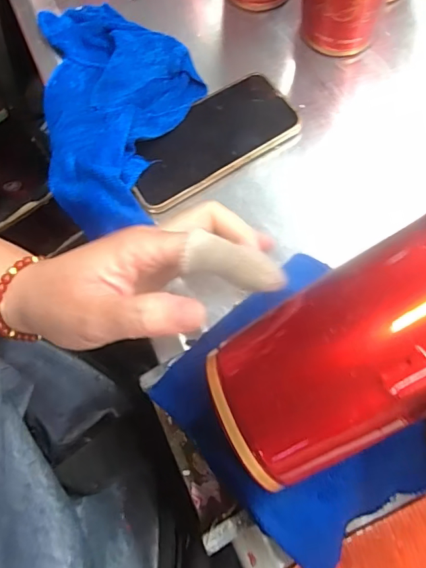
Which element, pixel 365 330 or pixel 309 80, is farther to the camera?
pixel 309 80

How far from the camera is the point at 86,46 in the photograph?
1.329 feet

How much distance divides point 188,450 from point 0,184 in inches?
23.19

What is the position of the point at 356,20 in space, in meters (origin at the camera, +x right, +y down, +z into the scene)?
(0.129, -0.238, 0.333)

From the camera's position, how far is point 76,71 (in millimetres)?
400

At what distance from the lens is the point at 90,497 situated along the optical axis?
317 mm

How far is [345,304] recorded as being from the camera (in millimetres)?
216

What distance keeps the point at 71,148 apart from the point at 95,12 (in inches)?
6.87

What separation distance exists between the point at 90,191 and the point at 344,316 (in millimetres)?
226

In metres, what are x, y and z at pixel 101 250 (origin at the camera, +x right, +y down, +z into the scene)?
(-0.061, -0.023, 0.249)

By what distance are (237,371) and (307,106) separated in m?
0.264

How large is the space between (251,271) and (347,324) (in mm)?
56

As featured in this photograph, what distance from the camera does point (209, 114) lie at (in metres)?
0.367

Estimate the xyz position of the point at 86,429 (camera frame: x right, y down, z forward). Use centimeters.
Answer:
(-8.4, 9.3, 33.0)

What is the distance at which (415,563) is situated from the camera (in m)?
0.275

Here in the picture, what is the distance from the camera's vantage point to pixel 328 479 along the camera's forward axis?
24.7cm

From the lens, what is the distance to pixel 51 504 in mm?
283

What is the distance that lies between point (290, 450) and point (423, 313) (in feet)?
0.302

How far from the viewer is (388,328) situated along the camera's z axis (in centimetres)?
20.8
